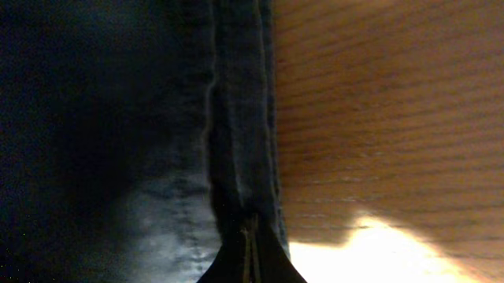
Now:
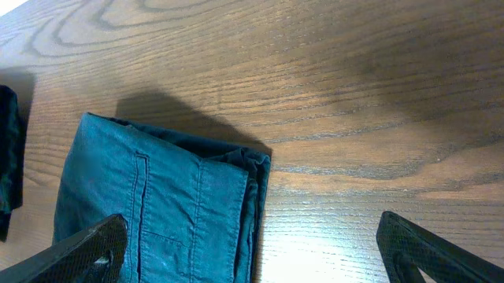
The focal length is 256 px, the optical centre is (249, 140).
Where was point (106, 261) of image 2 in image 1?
on the gripper
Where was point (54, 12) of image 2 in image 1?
out of view
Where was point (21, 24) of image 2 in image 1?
out of view
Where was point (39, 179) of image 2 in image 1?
out of view
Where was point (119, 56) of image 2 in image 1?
out of view
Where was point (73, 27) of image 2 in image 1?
out of view
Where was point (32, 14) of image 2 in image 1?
out of view
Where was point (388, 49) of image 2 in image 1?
out of view
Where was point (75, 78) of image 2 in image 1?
out of view
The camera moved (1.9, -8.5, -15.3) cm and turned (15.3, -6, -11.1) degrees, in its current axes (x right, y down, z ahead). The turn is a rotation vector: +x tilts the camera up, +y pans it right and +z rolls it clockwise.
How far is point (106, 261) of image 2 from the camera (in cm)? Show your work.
Match in image 1: it moves with the camera, so can't triangulate
Depth by eye ≈ 8.4 cm
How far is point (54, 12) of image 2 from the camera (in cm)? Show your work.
Match in image 1: out of view, so can't triangulate
Depth by eye ≈ 43.3 cm
